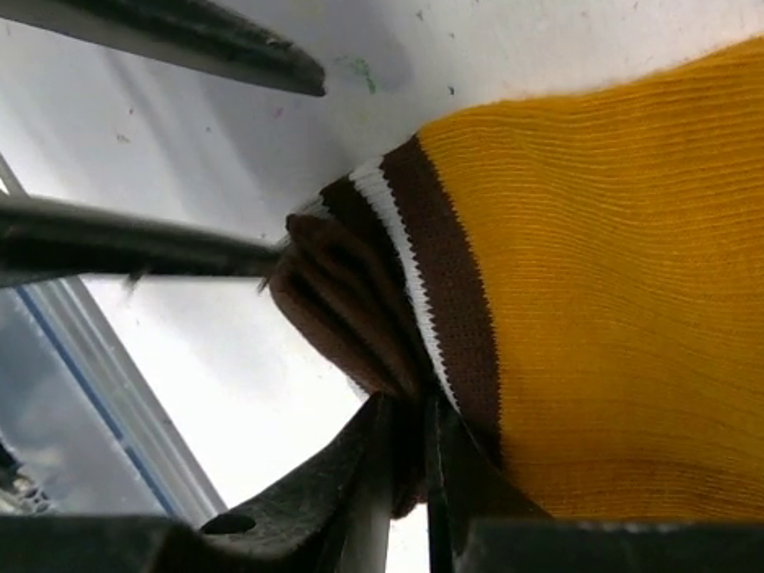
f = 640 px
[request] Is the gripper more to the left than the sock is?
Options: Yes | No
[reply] Yes
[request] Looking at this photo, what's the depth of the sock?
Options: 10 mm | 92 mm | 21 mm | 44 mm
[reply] 92 mm
